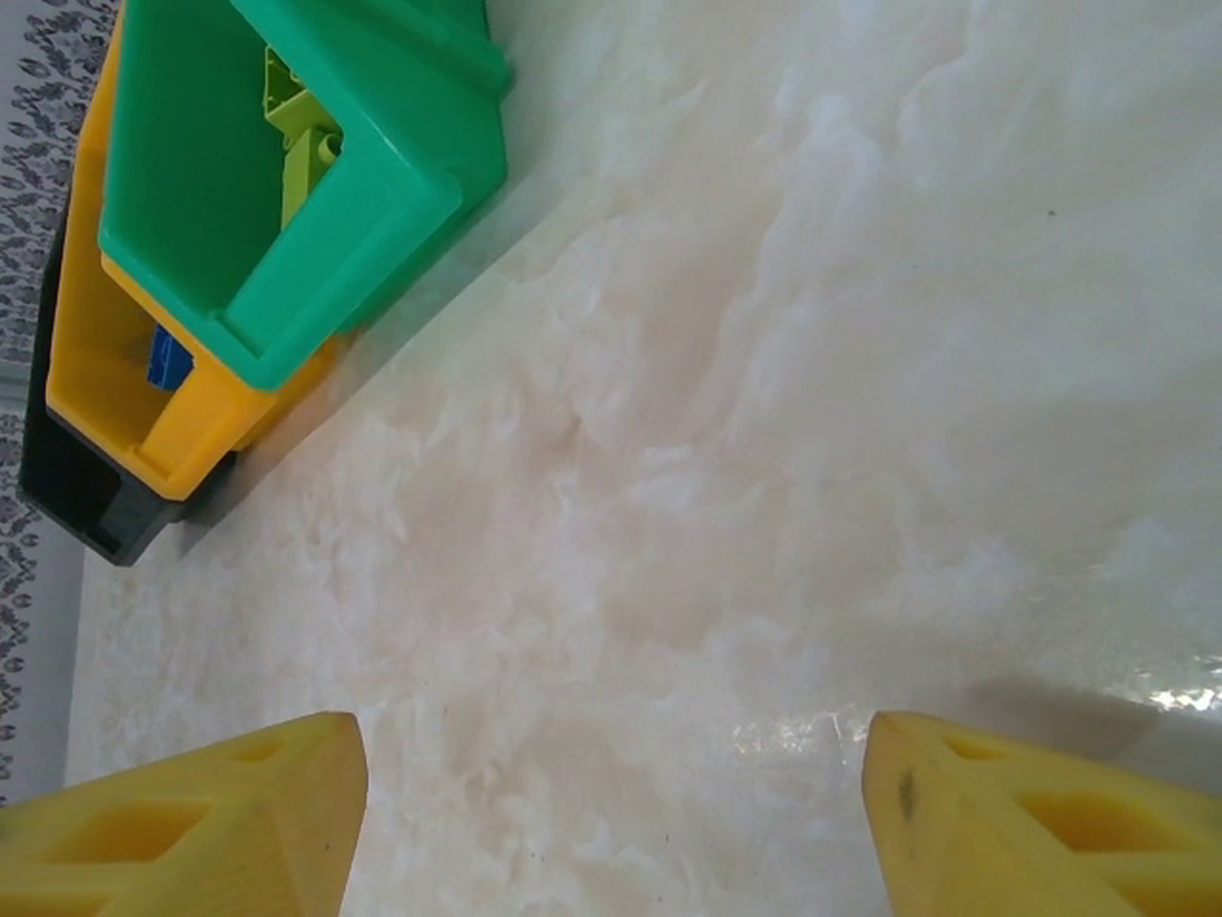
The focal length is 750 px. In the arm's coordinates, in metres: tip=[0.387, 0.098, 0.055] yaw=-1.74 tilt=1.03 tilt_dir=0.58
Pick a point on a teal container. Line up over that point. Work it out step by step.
Teal container: at (409, 75)
Spot straight below the gripper: (817, 723)
Gap right in the picture: about -0.081 m
Gap up in the picture: about 0.153 m
Picture right, in the arm's axes = (cos(yaw), sin(yaw)) = (cos(-1.74), sin(-1.74)) = (-0.168, -0.986)
Picture up, in the arm's axes = (-sin(yaw), cos(yaw)) = (0.986, -0.168)
Move = gap right * picture right + gap up * picture up = -0.081 * (-0.168, -0.986) + 0.153 * (0.986, -0.168) = (0.164, 0.054) m
Target = tip + move = (0.387, 0.098) + (0.164, 0.054) = (0.551, 0.152) m
Length of the move = sqrt(0.164^2 + 0.054^2) = 0.173 m
Lined up already (within 0.02 m)? 0.173 >= 0.02, so no
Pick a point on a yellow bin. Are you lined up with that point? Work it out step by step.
Yellow bin: at (167, 438)
Spot straight below the gripper: (817, 723)
Gap right in the picture: about -0.271 m
Gap up in the picture: about 0.096 m
Picture right, in the arm's axes = (cos(yaw), sin(yaw)) = (cos(-1.74), sin(-1.74)) = (-0.168, -0.986)
Picture up, in the arm's axes = (-sin(yaw), cos(yaw)) = (0.986, -0.168)
Move = gap right * picture right + gap up * picture up = -0.271 * (-0.168, -0.986) + 0.096 * (0.986, -0.168) = (0.140, 0.251) m
Target = tip + move = (0.387, 0.098) + (0.140, 0.251) = (0.527, 0.349) m
Length of the move = sqrt(0.140^2 + 0.251^2) = 0.287 m
Lined up (within 0.02 m)? 0.287 >= 0.02, so no
